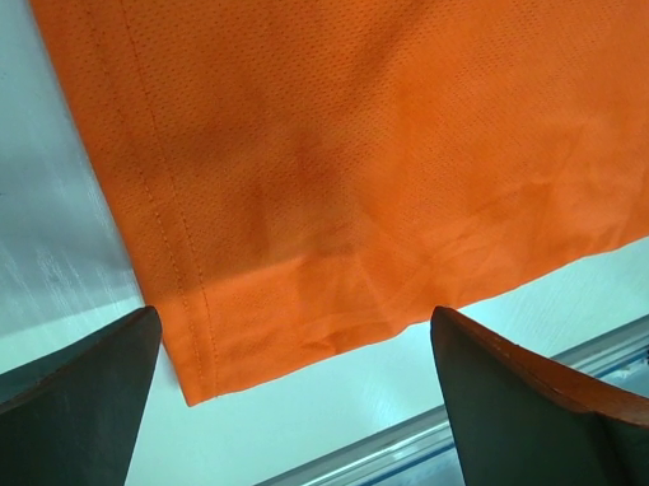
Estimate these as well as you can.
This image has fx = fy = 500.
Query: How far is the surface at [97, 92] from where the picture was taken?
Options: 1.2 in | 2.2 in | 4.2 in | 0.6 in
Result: 4.2 in
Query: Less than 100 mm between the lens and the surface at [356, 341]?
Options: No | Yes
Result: No
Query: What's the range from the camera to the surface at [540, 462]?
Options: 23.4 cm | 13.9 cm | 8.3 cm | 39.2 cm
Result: 8.3 cm
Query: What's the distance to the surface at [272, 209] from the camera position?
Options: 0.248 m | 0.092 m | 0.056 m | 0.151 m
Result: 0.151 m
